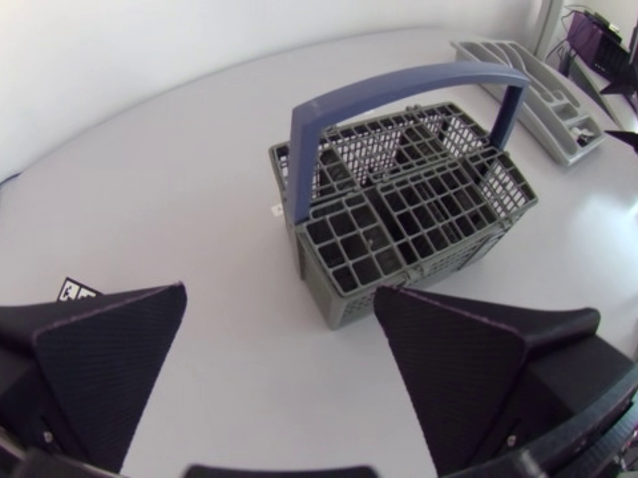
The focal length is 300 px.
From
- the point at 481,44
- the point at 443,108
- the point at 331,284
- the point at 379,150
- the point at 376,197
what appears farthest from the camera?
the point at 481,44

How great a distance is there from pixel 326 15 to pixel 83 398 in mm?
733

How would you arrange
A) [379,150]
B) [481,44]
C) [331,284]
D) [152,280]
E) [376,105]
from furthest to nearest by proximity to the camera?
[481,44], [152,280], [379,150], [331,284], [376,105]

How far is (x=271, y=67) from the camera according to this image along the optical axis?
52.5 cm

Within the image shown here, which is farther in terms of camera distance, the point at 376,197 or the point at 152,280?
the point at 152,280

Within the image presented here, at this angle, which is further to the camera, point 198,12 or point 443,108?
point 198,12

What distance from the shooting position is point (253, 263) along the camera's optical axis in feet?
1.07

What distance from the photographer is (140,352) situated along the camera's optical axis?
68mm

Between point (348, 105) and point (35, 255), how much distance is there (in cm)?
50.0

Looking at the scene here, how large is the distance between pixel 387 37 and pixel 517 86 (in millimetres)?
555

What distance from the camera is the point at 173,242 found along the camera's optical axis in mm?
337

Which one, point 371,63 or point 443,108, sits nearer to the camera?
point 443,108

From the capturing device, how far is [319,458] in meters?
0.23

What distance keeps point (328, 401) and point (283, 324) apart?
0.09 metres

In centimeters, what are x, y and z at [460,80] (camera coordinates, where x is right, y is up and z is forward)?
(9.3, 9.7, 15.7)

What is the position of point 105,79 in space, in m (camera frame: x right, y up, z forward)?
(-0.398, 0.303, 0.405)

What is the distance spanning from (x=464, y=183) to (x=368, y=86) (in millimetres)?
141

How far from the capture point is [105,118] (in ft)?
1.54

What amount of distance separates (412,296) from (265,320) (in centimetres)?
23.6

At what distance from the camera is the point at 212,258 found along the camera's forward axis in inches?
12.97

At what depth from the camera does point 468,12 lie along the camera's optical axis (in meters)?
0.69

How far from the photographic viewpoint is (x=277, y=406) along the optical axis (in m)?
0.26

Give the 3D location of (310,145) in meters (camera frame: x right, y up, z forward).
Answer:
(-0.004, 0.051, 0.159)
